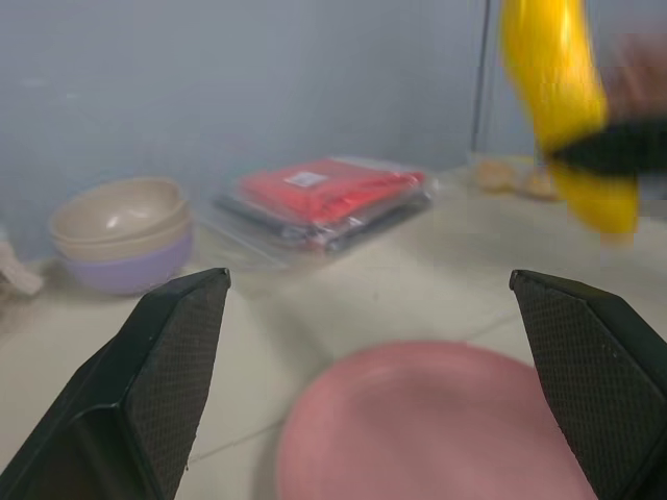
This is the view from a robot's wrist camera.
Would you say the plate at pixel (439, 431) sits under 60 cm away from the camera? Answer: Yes
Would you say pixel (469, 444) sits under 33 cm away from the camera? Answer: Yes
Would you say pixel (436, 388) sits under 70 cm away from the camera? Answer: Yes
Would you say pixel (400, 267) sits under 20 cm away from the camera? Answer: No
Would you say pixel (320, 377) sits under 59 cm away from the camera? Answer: Yes
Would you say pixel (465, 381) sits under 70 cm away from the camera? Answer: Yes
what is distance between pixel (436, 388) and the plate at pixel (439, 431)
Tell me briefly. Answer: Straight line: 3.7 cm.
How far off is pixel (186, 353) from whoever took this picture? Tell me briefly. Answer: Roughly 7.3 cm.
